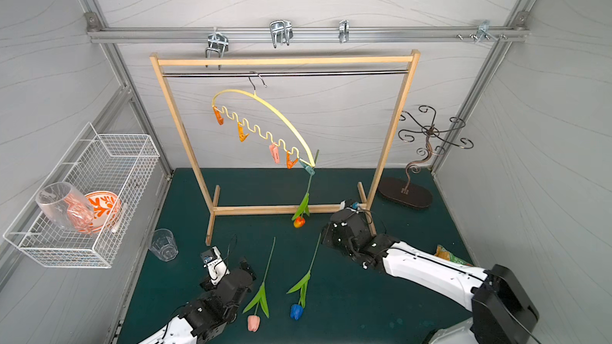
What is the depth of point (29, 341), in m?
0.60
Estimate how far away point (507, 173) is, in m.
0.87
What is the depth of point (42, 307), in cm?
64.2
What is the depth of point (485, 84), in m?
0.95
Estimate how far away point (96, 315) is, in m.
0.81
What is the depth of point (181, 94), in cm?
100.7
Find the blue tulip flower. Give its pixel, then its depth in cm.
(297, 310), 82.5 cm
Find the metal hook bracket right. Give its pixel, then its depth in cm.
(483, 31), 78.6 cm
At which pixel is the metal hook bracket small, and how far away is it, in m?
(343, 32), 0.808 m
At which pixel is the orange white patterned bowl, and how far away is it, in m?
(106, 206), 0.690 m
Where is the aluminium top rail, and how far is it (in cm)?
(96, 33), 79.0 cm
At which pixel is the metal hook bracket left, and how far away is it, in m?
(218, 41), 0.804 m
